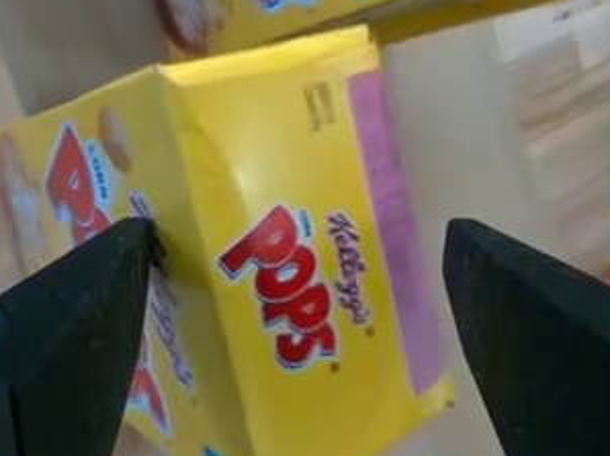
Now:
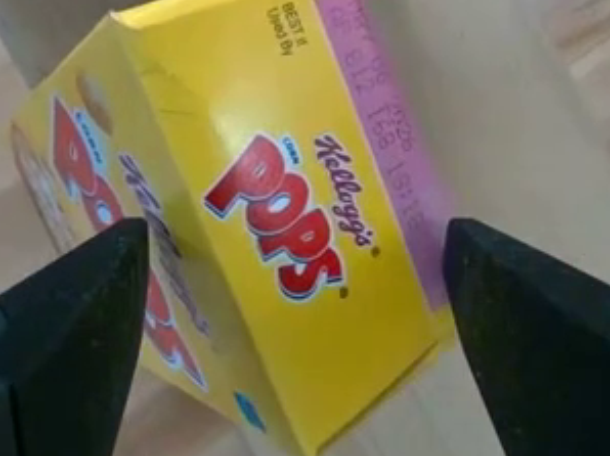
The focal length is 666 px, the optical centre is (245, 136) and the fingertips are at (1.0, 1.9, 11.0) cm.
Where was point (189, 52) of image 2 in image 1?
[226, 114]
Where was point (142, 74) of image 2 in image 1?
[178, 129]
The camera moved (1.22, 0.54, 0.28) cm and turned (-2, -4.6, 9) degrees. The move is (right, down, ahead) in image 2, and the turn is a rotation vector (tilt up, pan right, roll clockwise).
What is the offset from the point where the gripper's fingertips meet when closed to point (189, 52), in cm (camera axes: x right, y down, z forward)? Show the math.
Match in image 1: (226, 114)
Lens distortion: small
With the camera's turn undone = (226, 114) rotated by (2, 4.6, -9) degrees = (274, 90)
Parallax in x = 274 - 189 = 85 px
Pixels from centre = 274 - 245 = 29 px
Depth = (focal length × move right - pixels from centre × move ahead) / parallax = (666 × 1.22 - 29 × 0.28) / 85 = (812.52 - 8.12) / 85 = 804.4 / 85 = 9.5 cm
Right of the camera = (x - centre x) × depth / focal length = (189 - 245) × 9.5 / 666 = -0.8 cm
Down from the camera = (y - centre y) × depth / focal length = (52 - 136) × 9.5 / 666 = -1.2 cm
Offset = (right, down, depth) - fingertips = (-0.8, -1.2, 9.5) - (1.0, 1.9, 11.0) = (-1.8, -3.1, -1.5) cm
Between the fingers? no
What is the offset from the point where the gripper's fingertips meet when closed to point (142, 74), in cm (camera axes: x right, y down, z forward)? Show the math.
Match in image 1: (178, 129)
Lens distortion: small
With the camera's turn undone = (178, 129) rotated by (2, 4.6, -9) degrees = (229, 112)
Parallax in x = 229 - 142 = 87 px
Pixels from centre = 229 - 245 = -16 px
Depth = (focal length × move right - pixels from centre × move ahead) / parallax = (666 × 1.22 - (-16) × 0.28) / 87 = (812.52 - (-4.48)) / 87 = 817 / 87 = 9.4 cm
Right of the camera = (x - centre x) × depth / focal length = (142 - 245) × 9.4 / 666 = -1.5 cm
Down from the camera = (y - centre y) × depth / focal length = (74 - 136) × 9.4 / 666 = -0.9 cm
Offset = (right, down, depth) - fingertips = (-1.5, -0.9, 9.4) - (1.0, 1.9, 11.0) = (-2.5, -2.8, -1.6) cm
Between the fingers? no
